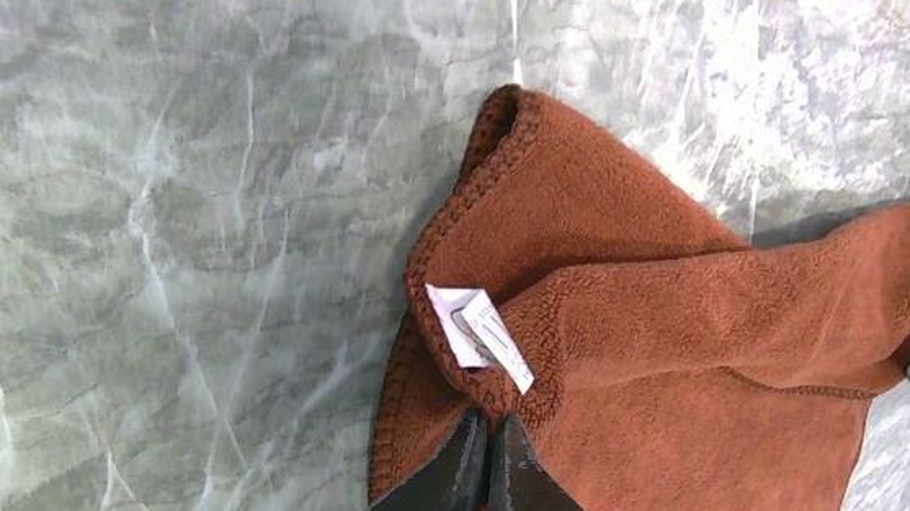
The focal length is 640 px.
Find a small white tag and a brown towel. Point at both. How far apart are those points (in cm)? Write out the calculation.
Small white tag: pixel (474, 327), depth ≈ 15.6 cm
Brown towel: pixel (695, 392), depth ≈ 24.3 cm
Difference across the image ≈ 8.1 cm
Depth difference = 24.3 − 15.6 = 8.7 cm
Total distance = √(difference across the image² + depth difference²) = √(8.1² + 8.7²) = 11.9 cm
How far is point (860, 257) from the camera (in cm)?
24.8
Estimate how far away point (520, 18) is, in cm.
15.9
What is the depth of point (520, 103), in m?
0.159
